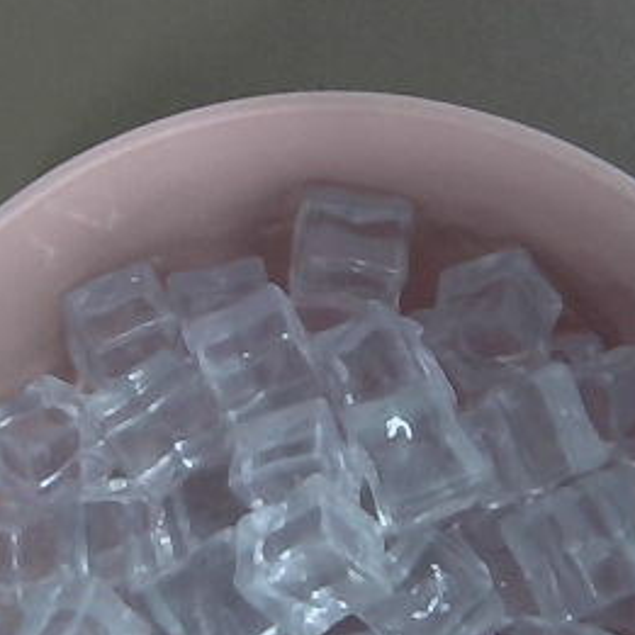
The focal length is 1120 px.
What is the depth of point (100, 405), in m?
0.25
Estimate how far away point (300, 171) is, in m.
0.24
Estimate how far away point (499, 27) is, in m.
0.32
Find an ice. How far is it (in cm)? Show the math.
Pixel: (307, 553)
Edge pixels: (244, 597), (374, 520)
Span in pixels = sqrt((374 - 244)^2 + (597 - 520)^2) = 151 px
Actual span: about 3.1 cm
Distance from the camera = focal length * actual span / span in pixels = 1120 * 3.1 / 151 = 23.0 cm
